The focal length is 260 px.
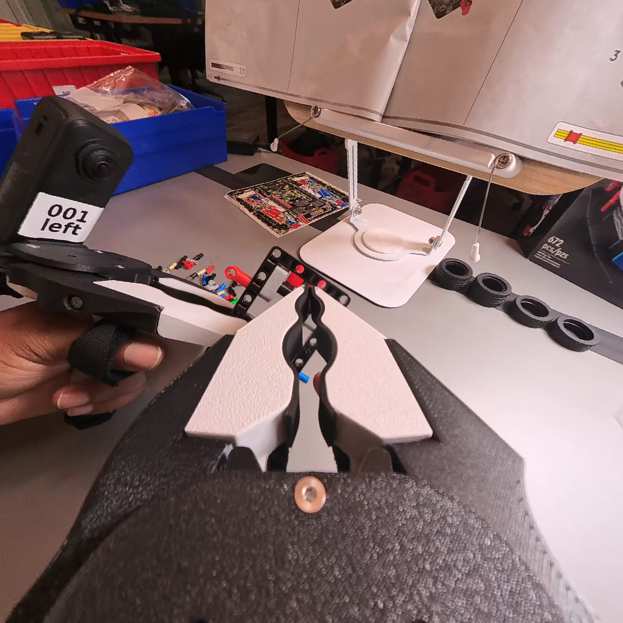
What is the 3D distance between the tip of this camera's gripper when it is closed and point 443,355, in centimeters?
20.1

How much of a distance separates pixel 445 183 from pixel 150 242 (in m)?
1.817

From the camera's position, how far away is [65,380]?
6.61 inches

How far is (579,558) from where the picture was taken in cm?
17.9

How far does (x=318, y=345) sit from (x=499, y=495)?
7.1 cm

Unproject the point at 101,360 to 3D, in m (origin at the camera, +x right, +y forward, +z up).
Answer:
(-0.107, 0.133, -0.025)

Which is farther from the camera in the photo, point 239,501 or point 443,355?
point 443,355

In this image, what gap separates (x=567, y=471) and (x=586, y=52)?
0.310 metres

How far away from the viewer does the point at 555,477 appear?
0.210 meters

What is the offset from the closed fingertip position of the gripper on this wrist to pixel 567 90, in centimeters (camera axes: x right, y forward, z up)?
(18.3, 3.5, 14.4)

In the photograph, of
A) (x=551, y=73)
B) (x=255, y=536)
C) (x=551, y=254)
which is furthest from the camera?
(x=551, y=254)

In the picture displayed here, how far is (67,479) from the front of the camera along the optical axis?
191 mm

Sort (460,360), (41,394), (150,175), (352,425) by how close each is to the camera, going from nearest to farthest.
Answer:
(352,425), (41,394), (460,360), (150,175)

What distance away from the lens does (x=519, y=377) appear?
0.269 meters

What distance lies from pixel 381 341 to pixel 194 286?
153 mm

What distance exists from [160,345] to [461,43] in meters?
0.312

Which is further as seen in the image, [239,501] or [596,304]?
[596,304]

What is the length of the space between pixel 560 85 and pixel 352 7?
184 mm

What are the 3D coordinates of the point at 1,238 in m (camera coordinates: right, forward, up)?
(-0.178, 0.150, 0.042)

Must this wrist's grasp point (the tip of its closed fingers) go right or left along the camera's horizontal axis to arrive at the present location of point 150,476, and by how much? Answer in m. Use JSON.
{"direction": "left", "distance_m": 0.034}

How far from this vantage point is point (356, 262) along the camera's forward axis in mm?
372

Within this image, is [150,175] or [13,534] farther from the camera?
[150,175]

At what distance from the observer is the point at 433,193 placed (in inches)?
62.85

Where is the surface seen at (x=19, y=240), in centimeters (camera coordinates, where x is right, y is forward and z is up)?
(-17.3, 15.5, 4.2)

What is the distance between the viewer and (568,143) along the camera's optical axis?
19.7 cm

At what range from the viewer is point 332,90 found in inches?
10.40

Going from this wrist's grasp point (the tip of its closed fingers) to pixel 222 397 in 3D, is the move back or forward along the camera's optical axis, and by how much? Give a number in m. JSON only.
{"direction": "back", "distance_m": 0.080}
